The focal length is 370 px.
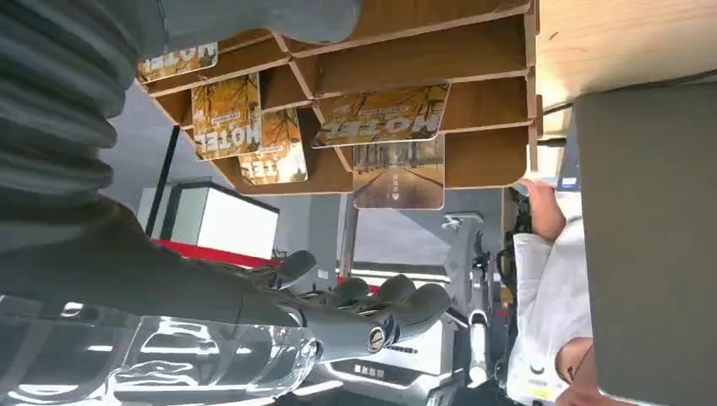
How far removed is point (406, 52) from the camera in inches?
6.60

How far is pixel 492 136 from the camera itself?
19.4cm

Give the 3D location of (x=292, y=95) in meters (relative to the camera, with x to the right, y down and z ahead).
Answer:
(-0.035, -0.058, 0.192)

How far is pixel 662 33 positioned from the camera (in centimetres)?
25.8

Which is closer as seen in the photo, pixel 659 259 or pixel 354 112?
pixel 354 112

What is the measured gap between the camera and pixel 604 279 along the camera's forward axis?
0.756ft

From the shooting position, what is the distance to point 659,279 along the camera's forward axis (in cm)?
22.0

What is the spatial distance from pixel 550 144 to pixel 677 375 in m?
0.27

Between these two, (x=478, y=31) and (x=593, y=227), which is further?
(x=593, y=227)

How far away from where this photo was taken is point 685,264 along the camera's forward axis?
22.0 centimetres

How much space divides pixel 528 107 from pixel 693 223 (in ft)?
0.56

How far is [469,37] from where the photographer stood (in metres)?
0.16

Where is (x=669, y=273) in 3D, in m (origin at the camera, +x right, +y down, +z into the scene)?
(0.189, 0.041, 0.220)

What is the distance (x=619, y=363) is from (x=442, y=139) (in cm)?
15.8

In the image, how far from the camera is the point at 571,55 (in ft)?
0.94

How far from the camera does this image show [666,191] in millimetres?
251

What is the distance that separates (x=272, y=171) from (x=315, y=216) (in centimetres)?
116.8

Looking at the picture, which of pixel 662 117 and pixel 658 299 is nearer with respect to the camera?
pixel 658 299

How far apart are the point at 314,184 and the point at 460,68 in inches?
4.54

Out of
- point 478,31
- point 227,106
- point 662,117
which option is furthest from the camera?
point 662,117

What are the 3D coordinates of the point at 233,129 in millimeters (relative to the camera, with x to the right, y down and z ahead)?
(-70, -42, 204)

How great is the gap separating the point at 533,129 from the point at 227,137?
15.9cm

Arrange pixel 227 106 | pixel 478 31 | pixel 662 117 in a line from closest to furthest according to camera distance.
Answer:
pixel 478 31, pixel 227 106, pixel 662 117
